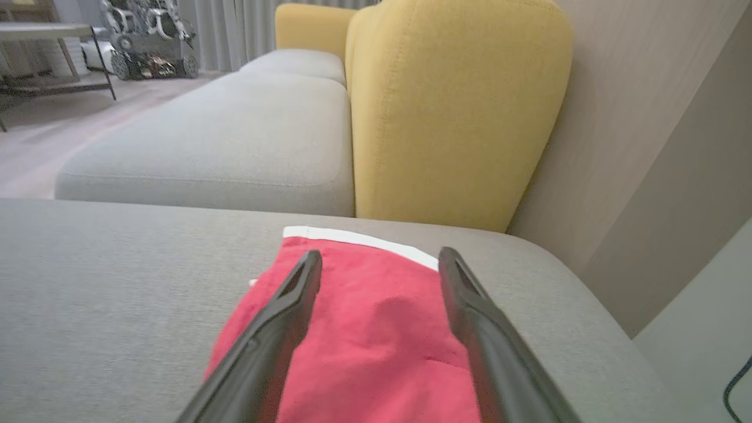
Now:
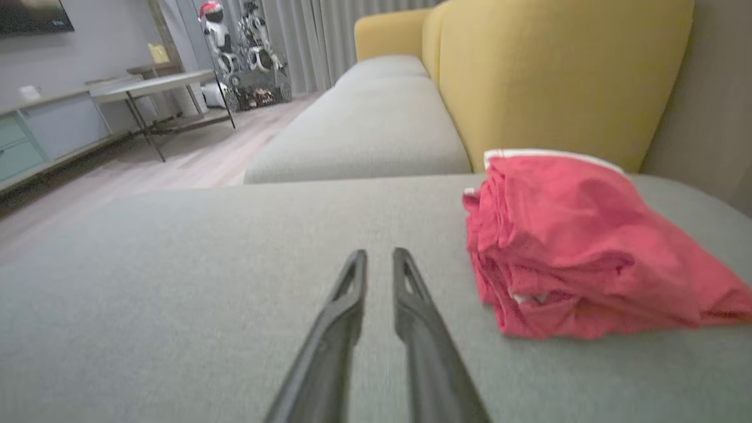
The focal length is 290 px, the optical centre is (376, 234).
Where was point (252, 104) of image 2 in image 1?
[146, 74]
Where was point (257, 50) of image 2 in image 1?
[159, 13]
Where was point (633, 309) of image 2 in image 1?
out of view
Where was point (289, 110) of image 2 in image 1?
[191, 87]
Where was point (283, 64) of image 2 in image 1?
[190, 35]
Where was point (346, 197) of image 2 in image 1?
[136, 246]
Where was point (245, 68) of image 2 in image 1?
[141, 30]
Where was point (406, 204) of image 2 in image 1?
[210, 268]
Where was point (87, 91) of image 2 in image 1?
out of view
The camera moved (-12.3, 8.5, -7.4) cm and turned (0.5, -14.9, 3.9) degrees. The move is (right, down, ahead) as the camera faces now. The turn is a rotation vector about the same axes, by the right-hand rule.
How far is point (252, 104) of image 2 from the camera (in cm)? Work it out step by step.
In image 1: (146, 74)
Lens distortion: too large to triangulate
Estimated depth ≈ 304.6 cm
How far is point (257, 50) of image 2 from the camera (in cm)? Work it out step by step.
In image 1: (159, 13)
Lens distortion: too large to triangulate
Estimated depth ≈ 297.7 cm
